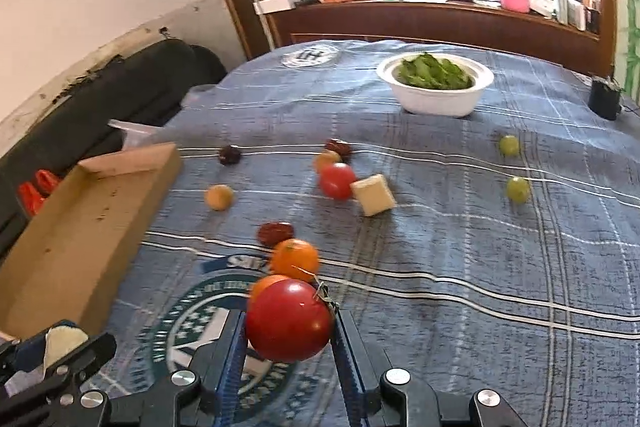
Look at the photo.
The real width of the red tomato at column 289, row 324 is roughly 30mm.
Relative to the camera, the red tomato at column 289, row 324 sits at a depth of 105mm.
